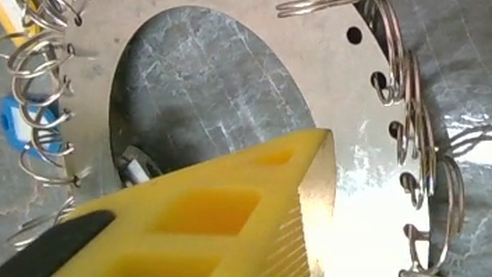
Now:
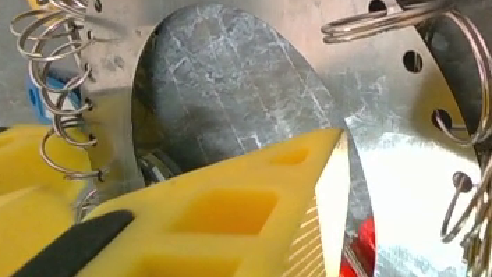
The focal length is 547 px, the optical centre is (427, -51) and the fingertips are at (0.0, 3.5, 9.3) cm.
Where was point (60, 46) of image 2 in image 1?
[41, 63]
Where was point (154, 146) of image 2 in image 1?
[128, 146]
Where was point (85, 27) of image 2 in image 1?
[64, 42]
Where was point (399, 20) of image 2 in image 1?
out of view
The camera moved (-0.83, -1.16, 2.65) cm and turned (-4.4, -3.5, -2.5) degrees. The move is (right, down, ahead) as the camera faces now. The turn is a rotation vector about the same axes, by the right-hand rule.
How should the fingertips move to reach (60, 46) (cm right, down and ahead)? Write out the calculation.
Same point in image 1: (41, 63)
Lens distortion: small
Without the rotation = (41, 63) rotated by (4.4, 3.5, 2.5) degrees = (90, 1)
Parallax in y = 1 - 46 = -45 px
Pixels from centre = 1 - (-51) = 52 px
Depth = (focal length × move down - pixels from centre × move ahead) / parallax = (547 × (-1.16) - 52 × 2.65) / (-45) = (-634.52 - 137.8) / (-45) = -772.32 / (-45) = 17.2 cm
Right of the camera ≈ -11.7 cm
Down from the camera ≈ 3.1 cm
Offset = (right, down, depth) - fingertips = (-11.7, 3.1, 17.2) - (0.0, 3.5, 9.3) = (-11.7, -0.4, 7.9) cm
Would closing now pinch that exact spot? no
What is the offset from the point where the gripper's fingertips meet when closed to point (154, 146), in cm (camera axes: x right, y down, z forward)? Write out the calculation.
Same point in image 1: (128, 146)
Lens distortion: small
Without the rotation = (128, 146) rotated by (4.4, 3.5, 2.5) degrees = (169, 83)
Parallax in y = 83 - 146 = -63 px
Pixels from centre = 83 - (-51) = 134 px
Depth = (focal length × move down - pixels from centre × move ahead) / parallax = (547 × (-1.16) - 134 × 2.65) / (-63) = (-634.52 - 355.1) / (-63) = -989.62 / (-63) = 15.7 cm
Right of the camera ≈ -8.0 cm
Down from the camera ≈ 5.7 cm
Offset = (right, down, depth) - fingertips = (-8.0, 5.7, 15.7) - (0.0, 3.5, 9.3) = (-8.0, 2.2, 6.4) cm
Would closing now pinch that exact spot? no
